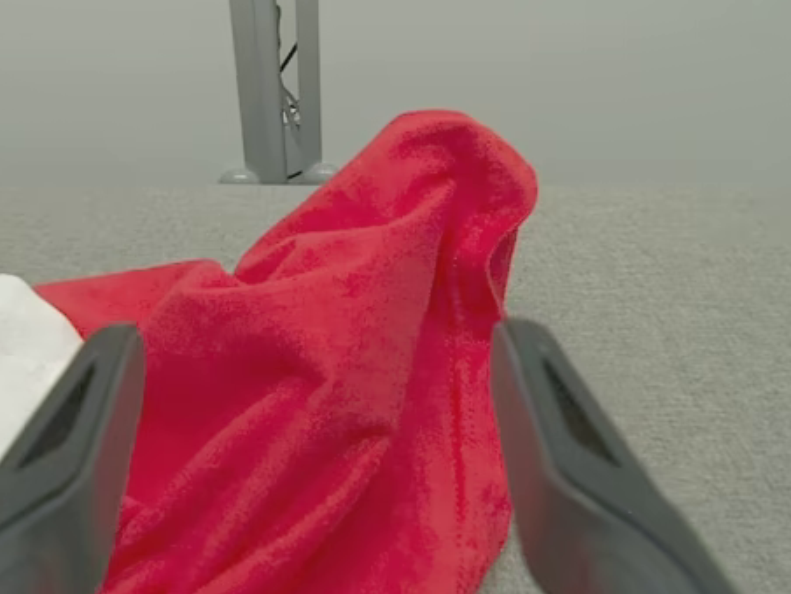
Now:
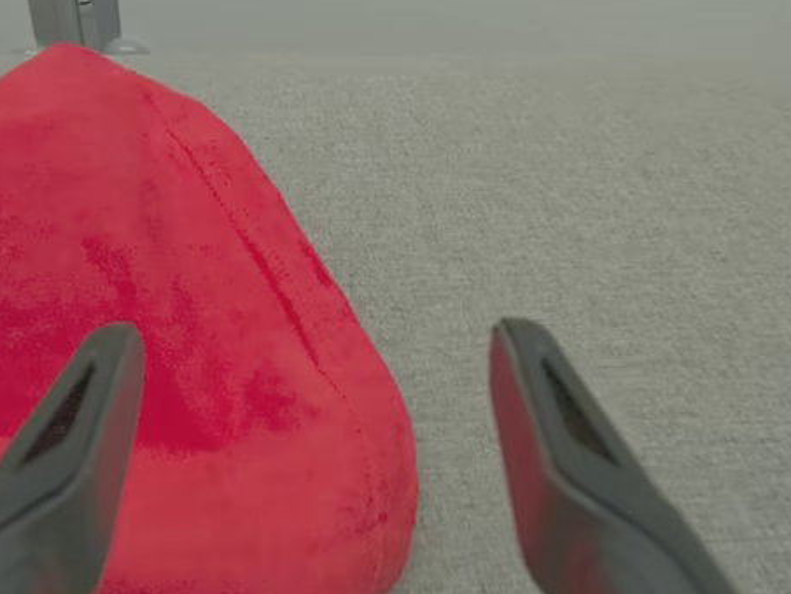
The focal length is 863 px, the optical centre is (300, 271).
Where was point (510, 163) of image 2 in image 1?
[745, 296]
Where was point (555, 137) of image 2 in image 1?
[786, 270]
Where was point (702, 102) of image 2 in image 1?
out of view
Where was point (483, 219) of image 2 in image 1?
[729, 352]
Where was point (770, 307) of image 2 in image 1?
out of view
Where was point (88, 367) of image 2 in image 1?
on the gripper
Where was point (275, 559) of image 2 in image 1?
out of view
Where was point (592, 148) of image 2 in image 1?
out of view
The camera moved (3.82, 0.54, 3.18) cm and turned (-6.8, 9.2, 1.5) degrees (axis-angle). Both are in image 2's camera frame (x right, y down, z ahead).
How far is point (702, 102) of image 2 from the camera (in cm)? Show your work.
In image 1: out of view, so can't triangulate
Depth ≈ 38.8 cm
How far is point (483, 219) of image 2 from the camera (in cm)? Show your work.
In image 1: (729, 352)
Lens distortion: small
With the camera's turn undone = (729, 352) rotated by (6.8, -9.2, -1.5) degrees = (567, 239)
Parallax in x = 567 - 483 = 84 px
Pixels from centre = 567 - 300 = 267 px
Depth = (focal length * move right - pixels from centre * move ahead) / parallax = (863 * 3.82 - 267 * 3.18) / 84 = (3296.66 - 849.06) / 84 = 2447.6 / 84 = 29.1 cm
